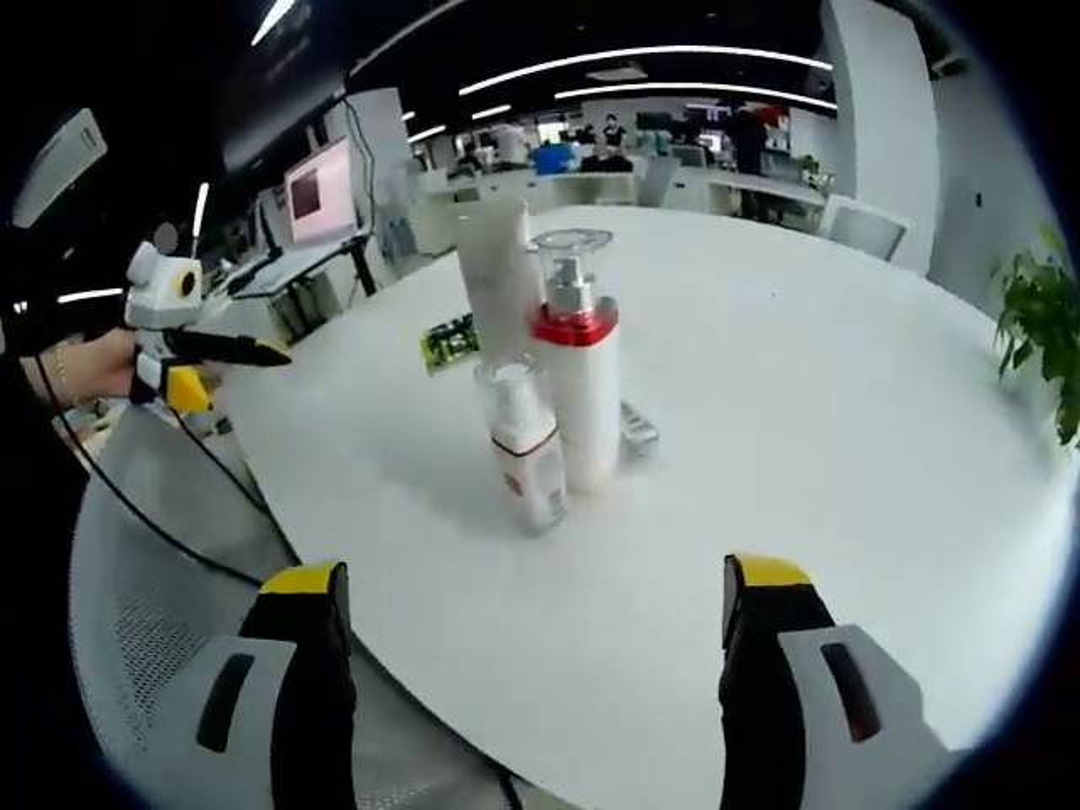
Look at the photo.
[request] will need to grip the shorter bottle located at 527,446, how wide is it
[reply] approximately 3.3 cm
